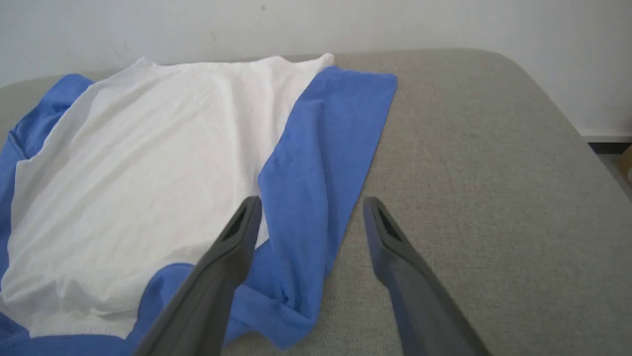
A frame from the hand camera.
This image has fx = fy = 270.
Q: Which has the larger distance to the camera, pixel [201, 151] or pixel [75, 110]?
A: Depth comparison of pixel [201, 151] and pixel [75, 110]: the farther is pixel [75, 110].
Q: Need to know if pixel [203, 273] is further from the camera than pixel [285, 4]. (yes/no)
A: No.
Q: Which is the more distant of pixel [444, 25] and pixel [360, 90]?
A: Ranking pixel [444, 25] and pixel [360, 90] by depth, the farther comes out as pixel [444, 25].
